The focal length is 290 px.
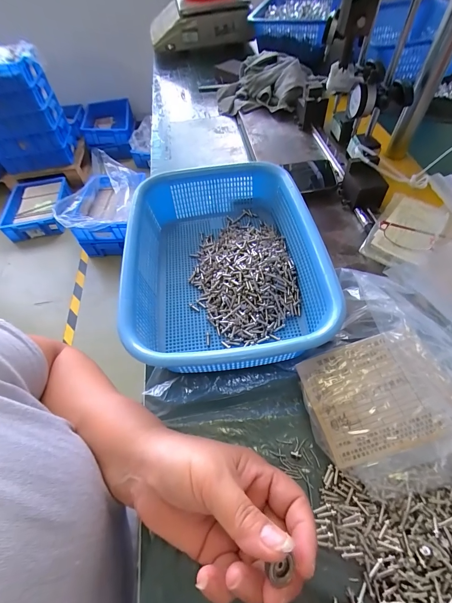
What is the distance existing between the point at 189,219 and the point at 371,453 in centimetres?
36.8

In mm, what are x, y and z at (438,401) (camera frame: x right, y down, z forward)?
(169, 80, 231)

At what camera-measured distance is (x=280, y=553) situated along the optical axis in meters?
0.16

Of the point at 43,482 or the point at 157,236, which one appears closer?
the point at 43,482

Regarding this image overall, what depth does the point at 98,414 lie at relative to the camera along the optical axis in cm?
26.0

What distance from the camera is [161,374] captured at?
0.30 metres

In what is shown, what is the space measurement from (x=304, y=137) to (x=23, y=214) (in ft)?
5.69

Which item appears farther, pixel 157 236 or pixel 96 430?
pixel 157 236

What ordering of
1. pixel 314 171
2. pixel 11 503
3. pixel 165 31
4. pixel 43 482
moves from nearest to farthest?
pixel 11 503 → pixel 43 482 → pixel 314 171 → pixel 165 31

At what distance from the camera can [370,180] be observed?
385 mm

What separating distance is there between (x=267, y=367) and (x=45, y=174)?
2097mm

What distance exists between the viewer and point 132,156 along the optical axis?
203.7cm

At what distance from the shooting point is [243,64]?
25.06 inches

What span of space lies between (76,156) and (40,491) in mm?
2362

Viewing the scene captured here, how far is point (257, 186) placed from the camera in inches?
16.34

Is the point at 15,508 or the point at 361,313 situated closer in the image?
the point at 15,508

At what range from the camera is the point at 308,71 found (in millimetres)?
615

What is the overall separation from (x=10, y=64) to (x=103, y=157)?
89.0 centimetres

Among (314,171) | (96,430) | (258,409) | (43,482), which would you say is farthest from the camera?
(314,171)

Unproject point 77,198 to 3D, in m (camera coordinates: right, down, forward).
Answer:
(-0.735, -0.510, 1.435)

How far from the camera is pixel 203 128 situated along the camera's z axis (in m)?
0.61

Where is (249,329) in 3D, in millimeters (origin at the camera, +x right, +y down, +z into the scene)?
(26, 31, 322)

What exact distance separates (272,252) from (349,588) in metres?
0.31
